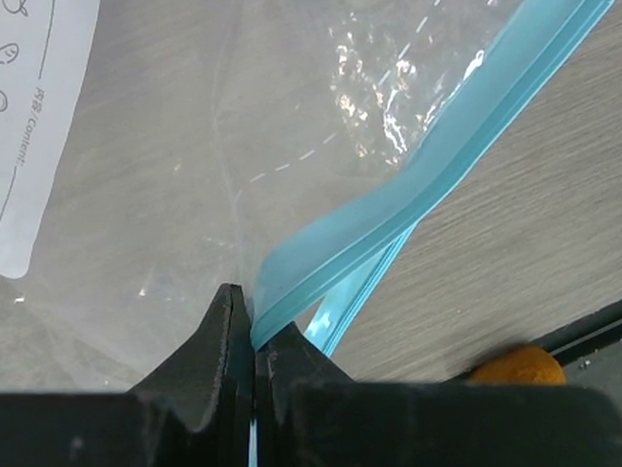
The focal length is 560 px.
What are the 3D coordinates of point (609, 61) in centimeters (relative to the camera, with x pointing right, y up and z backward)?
(16.4, 9.5, -31.7)

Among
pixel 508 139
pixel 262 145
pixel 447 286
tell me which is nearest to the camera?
pixel 262 145

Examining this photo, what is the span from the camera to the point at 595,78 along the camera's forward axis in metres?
0.319

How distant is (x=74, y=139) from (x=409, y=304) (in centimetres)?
21.8

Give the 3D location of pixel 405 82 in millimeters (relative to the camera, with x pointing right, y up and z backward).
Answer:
(46, 75, -281)

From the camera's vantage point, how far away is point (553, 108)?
318 mm

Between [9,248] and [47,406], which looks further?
[9,248]

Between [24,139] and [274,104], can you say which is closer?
[24,139]

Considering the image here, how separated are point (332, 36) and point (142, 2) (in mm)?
86

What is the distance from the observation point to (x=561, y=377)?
399 mm

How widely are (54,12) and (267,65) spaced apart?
0.092 m

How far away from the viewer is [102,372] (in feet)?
0.964

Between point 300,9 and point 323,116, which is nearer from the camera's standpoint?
point 300,9

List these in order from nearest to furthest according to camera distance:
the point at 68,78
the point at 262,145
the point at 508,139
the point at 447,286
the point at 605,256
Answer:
the point at 68,78 < the point at 262,145 < the point at 508,139 < the point at 447,286 < the point at 605,256

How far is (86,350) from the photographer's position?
0.285m

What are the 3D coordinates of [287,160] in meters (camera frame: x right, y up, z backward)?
(-0.012, 0.036, -0.276)

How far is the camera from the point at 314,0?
0.245 m

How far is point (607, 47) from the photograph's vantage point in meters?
0.312

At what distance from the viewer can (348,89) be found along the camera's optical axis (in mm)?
271

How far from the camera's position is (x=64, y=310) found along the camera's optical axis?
0.270 metres

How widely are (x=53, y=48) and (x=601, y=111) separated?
29.4 centimetres

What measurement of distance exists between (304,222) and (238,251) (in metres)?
0.038
